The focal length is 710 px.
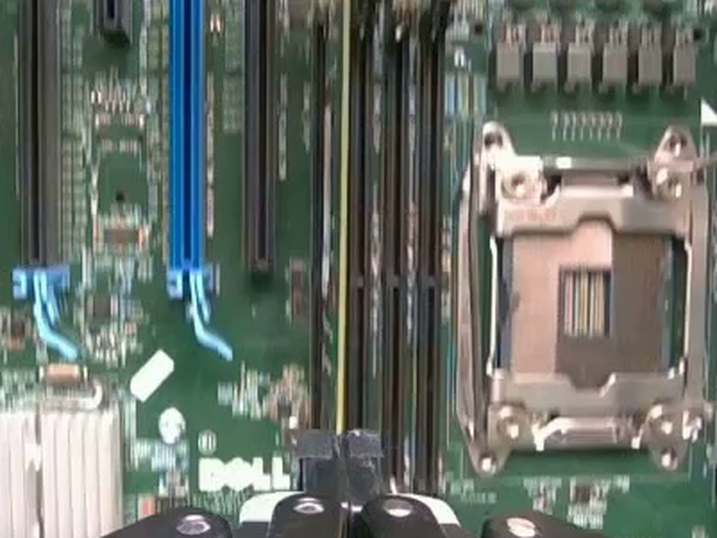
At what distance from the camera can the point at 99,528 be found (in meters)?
0.19

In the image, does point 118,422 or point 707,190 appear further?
point 707,190

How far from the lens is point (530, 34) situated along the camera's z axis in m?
0.21

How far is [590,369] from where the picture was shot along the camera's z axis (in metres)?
0.22

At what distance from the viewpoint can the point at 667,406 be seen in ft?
0.72

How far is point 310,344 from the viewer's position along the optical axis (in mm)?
205

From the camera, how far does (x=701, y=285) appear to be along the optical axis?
22.1cm

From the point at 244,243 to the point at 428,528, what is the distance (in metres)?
0.11

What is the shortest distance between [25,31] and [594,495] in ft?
0.70

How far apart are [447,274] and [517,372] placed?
1.39 inches

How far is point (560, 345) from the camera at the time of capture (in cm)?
21.4

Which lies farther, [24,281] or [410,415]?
[410,415]

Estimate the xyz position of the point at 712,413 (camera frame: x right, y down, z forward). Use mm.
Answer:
(107, 44, 226)

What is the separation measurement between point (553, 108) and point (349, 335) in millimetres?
89

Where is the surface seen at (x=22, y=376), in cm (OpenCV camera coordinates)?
(-9.6, 3.1, 19.3)

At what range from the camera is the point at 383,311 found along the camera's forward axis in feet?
0.67

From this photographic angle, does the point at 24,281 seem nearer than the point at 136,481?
Yes

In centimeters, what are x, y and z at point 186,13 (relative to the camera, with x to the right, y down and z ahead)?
(-4.7, -7.0, 18.6)

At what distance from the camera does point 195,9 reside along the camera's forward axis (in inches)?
7.35

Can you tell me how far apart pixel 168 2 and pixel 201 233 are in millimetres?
65

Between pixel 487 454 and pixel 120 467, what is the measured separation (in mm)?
107
